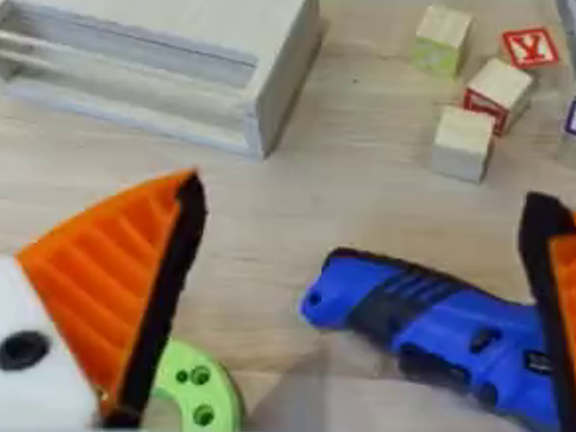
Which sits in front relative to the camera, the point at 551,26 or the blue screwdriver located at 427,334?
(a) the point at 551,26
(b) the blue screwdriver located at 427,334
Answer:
b
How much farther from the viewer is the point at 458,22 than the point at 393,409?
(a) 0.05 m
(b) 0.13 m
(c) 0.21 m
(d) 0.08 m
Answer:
d
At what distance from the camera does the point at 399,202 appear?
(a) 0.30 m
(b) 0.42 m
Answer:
b
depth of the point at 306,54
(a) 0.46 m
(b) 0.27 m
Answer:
a
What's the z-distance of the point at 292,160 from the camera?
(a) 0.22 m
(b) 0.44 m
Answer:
b
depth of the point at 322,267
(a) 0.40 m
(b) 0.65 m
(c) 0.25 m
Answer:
a
